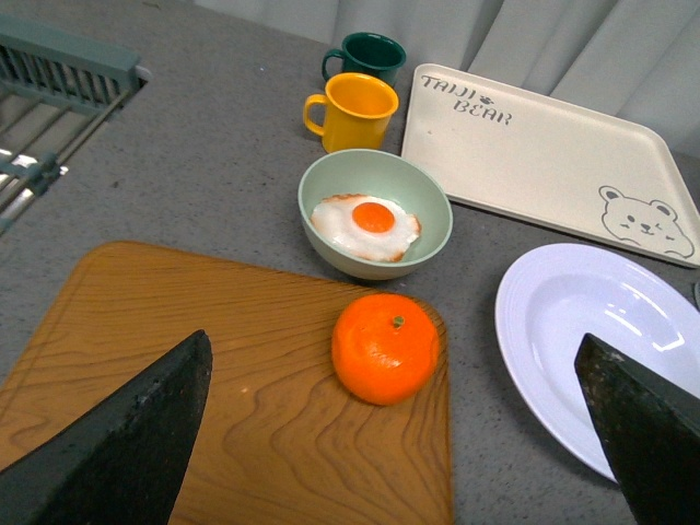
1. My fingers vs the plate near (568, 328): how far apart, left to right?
Laterally, the plate lies away from the gripper tips by 190 millimeters to the right.
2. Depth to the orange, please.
The camera sees the orange at a depth of 277 millimeters.
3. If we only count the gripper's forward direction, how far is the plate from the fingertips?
The fingertips would draw level with the plate after a forward move of 236 millimeters.
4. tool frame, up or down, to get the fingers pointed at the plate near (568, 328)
To aim directly at the plate near (568, 328), the end effector must shift, in its own frame, down.
